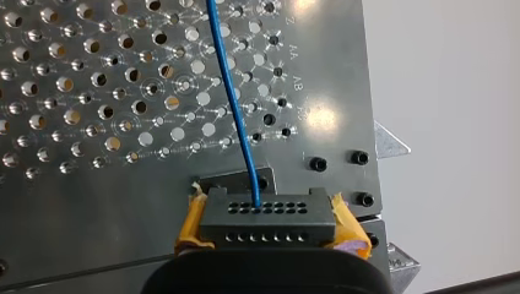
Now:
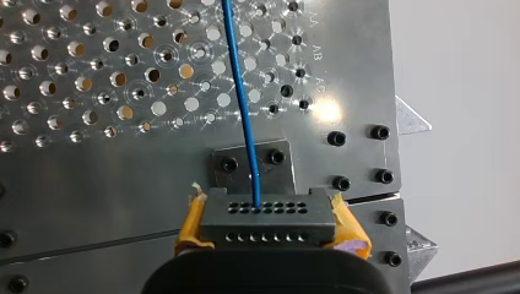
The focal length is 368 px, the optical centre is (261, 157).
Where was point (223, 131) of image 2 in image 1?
[208, 160]
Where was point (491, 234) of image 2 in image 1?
[472, 250]
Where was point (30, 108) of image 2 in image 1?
[20, 141]
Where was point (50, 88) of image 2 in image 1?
[40, 122]
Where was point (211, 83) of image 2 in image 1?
[196, 114]
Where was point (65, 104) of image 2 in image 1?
[54, 137]
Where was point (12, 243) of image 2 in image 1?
[4, 272]
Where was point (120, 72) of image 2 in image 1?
[108, 106]
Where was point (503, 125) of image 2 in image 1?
[481, 146]
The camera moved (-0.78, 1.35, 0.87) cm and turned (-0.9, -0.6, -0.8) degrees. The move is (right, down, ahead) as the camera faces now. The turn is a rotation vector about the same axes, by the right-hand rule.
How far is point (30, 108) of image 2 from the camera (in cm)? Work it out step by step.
In image 1: (20, 141)
Lens distortion: small
With the camera's turn undone = (20, 141) rotated by (0.9, 0.6, 0.8) degrees = (26, 132)
Disparity in y = 132 − 108 = 24 px
Pixels from centre = 132 − 157 = -25 px
Depth = (focal length × move down − pixels from centre × move ahead) ÷ disparity = (368 × 1.35 − (-25) × 0.87) ÷ 24 = (496.8 − (-21.75)) ÷ 24 = 518.55 ÷ 24 = 21.6 cm
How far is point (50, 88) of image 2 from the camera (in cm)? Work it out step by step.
In image 1: (40, 122)
Lens distortion: small
With the camera's turn undone = (40, 122) rotated by (0.9, 0.6, 0.8) degrees = (45, 113)
Disparity in y = 113 − 88 = 25 px
Pixels from centre = 113 − 157 = -44 px
Depth = (focal length × move down − pixels from centre × move ahead) ÷ disparity = (368 × 1.35 − (-44) × 0.87) ÷ 25 = (496.8 − (-38.28)) ÷ 25 = 535.08 ÷ 25 = 21.4 cm
